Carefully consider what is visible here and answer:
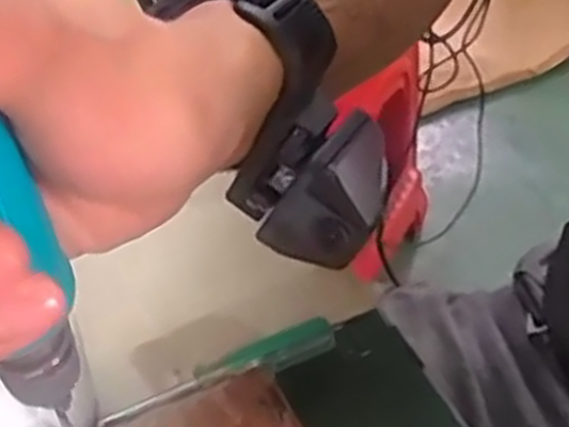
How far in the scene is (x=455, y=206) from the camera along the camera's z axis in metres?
1.346

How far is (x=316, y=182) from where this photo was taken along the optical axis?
0.849ft

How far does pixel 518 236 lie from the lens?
1.355m

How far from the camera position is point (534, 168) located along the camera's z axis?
4.589ft

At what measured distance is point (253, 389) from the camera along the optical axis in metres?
0.300

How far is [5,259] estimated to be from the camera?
0.164 meters

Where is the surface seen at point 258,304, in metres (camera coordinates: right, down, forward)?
(-0.012, 0.038, 0.366)

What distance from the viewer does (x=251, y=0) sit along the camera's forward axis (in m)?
0.257

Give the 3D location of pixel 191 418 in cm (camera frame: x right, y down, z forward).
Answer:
(-3.2, 6.9, 29.2)

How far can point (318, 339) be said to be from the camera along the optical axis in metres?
0.345

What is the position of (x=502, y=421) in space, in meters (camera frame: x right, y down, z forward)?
(0.106, 0.104, 0.482)

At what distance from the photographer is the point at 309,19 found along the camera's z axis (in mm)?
268
